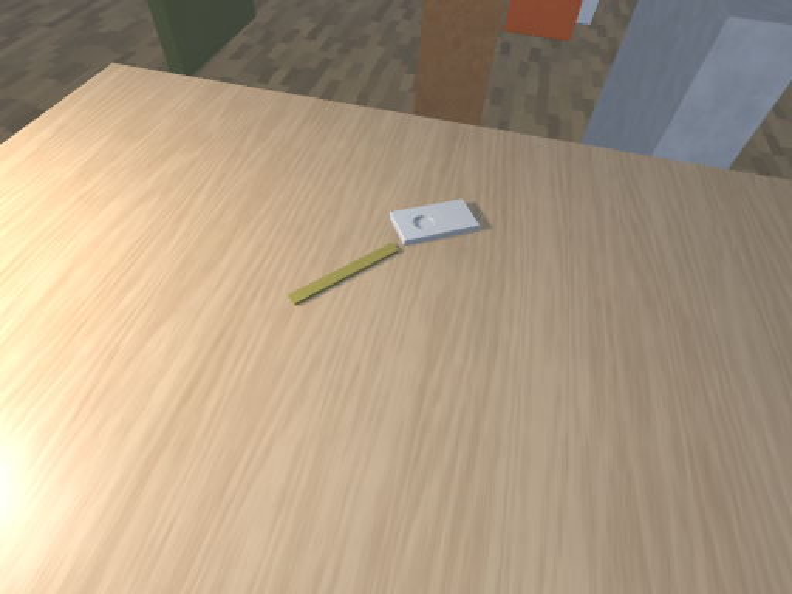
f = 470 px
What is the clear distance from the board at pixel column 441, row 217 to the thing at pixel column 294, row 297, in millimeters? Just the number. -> 10
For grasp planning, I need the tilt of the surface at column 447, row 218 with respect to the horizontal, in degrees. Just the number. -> 0
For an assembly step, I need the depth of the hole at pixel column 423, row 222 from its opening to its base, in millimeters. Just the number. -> 4
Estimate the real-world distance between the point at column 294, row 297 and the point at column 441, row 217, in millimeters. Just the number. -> 180
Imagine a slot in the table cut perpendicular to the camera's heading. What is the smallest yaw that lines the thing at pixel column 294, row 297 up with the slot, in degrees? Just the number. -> 38
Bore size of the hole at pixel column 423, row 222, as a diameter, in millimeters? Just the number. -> 22
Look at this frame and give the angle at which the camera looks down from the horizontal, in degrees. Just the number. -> 51
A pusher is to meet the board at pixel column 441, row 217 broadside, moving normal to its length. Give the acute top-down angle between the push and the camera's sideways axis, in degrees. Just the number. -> 67
